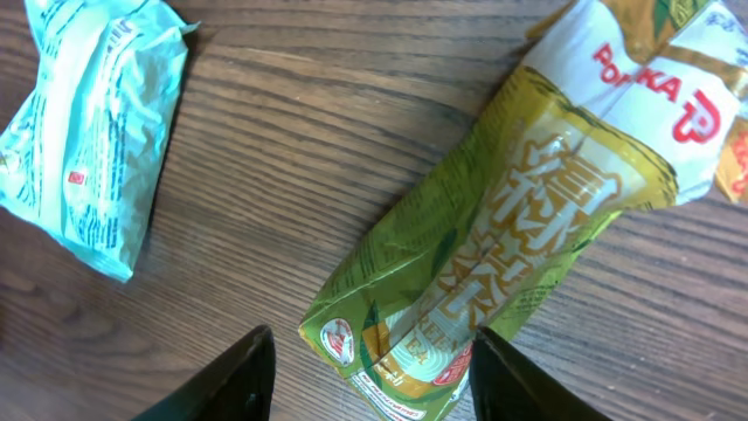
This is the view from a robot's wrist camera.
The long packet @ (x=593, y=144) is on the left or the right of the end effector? right
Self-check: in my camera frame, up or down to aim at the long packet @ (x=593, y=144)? up
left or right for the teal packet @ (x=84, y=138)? left
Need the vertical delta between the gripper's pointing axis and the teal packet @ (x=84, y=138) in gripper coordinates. 3.3 cm up
